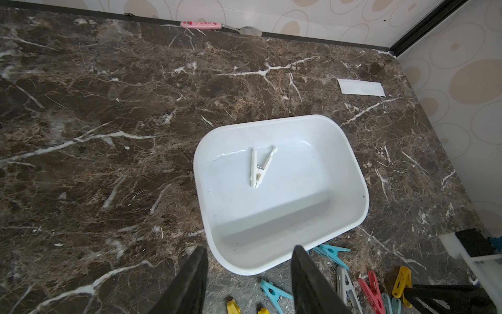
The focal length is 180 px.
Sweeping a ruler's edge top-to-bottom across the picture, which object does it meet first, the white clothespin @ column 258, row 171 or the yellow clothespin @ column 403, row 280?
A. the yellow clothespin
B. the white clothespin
B

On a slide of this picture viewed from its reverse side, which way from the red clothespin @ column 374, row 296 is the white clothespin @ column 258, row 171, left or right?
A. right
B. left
A

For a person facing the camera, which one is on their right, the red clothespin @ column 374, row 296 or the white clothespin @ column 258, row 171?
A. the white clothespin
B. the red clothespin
A

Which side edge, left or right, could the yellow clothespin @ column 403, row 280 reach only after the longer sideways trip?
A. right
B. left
B

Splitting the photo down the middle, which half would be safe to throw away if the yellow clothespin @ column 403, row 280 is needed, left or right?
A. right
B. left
B

